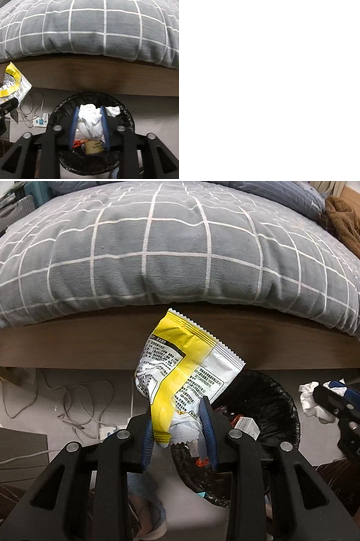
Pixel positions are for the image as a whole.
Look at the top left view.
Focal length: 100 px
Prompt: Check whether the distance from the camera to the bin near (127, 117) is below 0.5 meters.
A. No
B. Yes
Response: B

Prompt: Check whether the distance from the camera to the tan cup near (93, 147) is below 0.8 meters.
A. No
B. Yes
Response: B

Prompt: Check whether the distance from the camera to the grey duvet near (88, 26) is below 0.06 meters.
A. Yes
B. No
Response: B

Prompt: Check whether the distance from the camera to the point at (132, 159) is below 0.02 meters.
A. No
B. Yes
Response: A

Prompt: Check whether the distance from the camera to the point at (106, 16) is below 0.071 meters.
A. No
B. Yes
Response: A

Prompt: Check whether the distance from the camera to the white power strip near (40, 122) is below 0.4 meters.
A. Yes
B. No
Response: B

